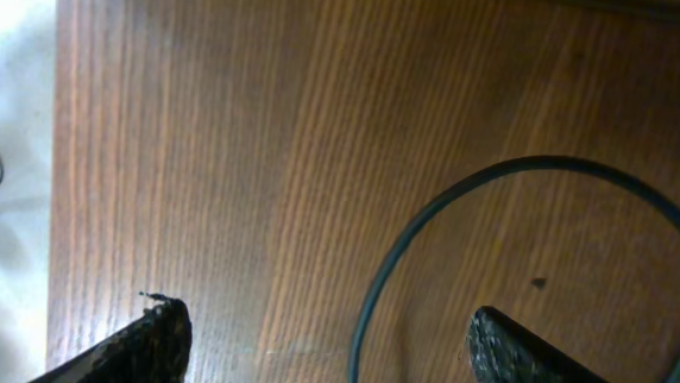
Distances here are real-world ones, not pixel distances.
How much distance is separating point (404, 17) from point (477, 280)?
0.10 metres

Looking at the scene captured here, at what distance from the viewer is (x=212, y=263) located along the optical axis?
159 millimetres

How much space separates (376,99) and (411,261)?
0.211 ft

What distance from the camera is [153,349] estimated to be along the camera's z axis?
0.262 ft

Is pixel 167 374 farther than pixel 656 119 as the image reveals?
No

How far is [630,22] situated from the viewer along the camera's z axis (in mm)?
132

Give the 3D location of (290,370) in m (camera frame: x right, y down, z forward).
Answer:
(-0.021, 0.077, 0.166)

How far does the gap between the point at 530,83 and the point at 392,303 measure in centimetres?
9.8

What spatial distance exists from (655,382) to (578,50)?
136 mm

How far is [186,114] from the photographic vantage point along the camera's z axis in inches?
5.83

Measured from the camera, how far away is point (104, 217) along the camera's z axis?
0.16 m

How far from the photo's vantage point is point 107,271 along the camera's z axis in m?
0.16

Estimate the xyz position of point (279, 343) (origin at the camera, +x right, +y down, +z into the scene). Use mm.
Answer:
(-25, 64, 164)

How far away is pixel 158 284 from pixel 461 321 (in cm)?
12.7

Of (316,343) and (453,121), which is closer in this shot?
(453,121)

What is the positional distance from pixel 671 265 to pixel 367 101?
5.19 inches

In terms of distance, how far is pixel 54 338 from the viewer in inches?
6.75

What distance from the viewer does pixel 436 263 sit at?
0.15 m

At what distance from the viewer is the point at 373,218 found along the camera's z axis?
15.1cm

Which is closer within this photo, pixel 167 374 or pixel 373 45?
pixel 167 374

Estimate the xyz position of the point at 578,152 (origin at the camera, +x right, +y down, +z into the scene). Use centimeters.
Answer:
(8.8, -1.4, 14.1)
